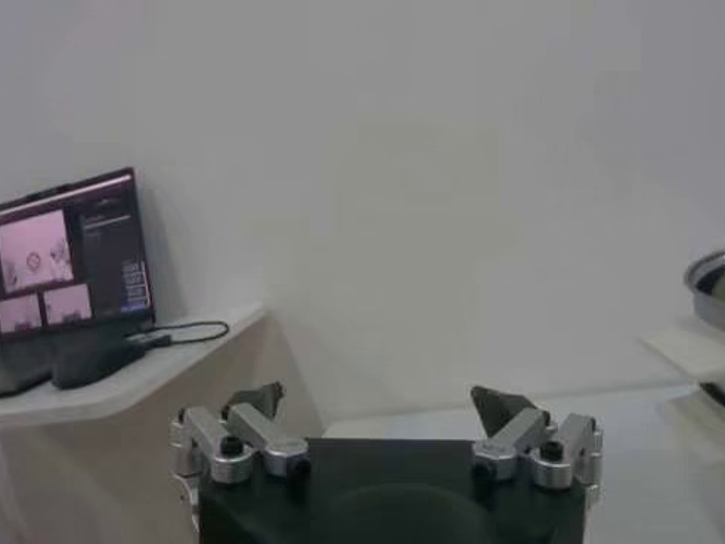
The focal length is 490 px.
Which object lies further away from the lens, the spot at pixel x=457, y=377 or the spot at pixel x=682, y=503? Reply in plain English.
Checking the spot at pixel x=457, y=377 against the spot at pixel x=682, y=503, the farther from the camera turns out to be the spot at pixel x=457, y=377.
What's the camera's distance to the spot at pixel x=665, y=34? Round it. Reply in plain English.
The spot at pixel x=665, y=34 has a depth from the camera of 59 cm.
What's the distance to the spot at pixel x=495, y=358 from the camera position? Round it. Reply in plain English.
The depth of the spot at pixel x=495, y=358 is 70 cm.
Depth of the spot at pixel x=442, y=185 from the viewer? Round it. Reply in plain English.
Along the camera's viewing axis, the spot at pixel x=442, y=185 is 68 cm out.
